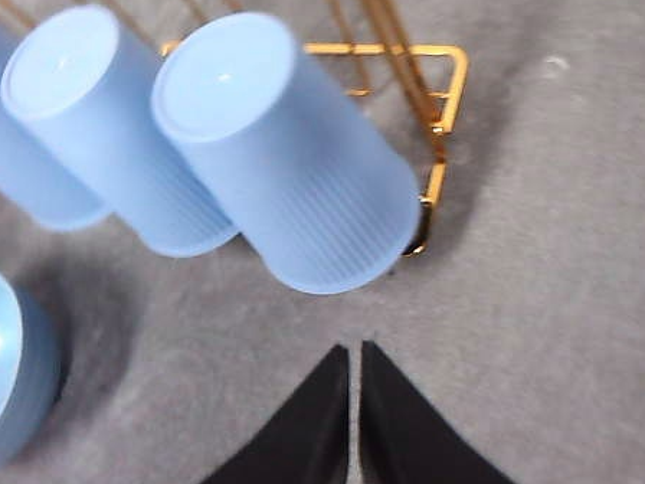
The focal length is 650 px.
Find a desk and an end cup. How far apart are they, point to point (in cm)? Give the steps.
Desk: pixel (628, 241), depth ≈ 29.7 cm
End cup: pixel (284, 154), depth ≈ 22.3 cm
Gap across the image ≈ 15.3 cm
Depth gap = 29.7 - 22.3 = 7.4 cm
Distance = sqrt(gap across the image^2 + depth gap^2) = sqrt(15.3^2 + 7.4^2) = 17.0 cm
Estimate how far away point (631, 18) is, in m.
0.343
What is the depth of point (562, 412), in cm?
27.7
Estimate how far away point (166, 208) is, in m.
0.300
